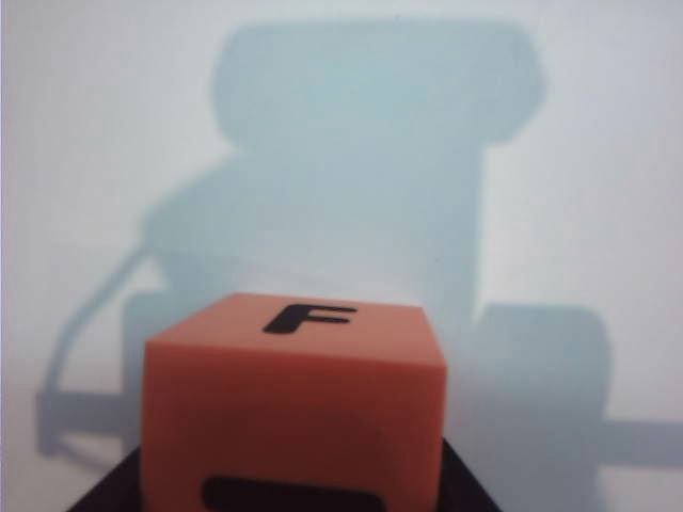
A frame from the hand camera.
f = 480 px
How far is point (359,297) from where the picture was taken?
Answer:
Approx. 131 mm.
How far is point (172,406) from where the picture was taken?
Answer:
Approx. 80 mm.
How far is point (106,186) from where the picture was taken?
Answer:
Approx. 133 mm.
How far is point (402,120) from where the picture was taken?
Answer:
Approx. 126 mm.
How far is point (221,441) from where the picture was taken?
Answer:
Approx. 80 mm.
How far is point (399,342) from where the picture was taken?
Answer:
Approx. 91 mm.
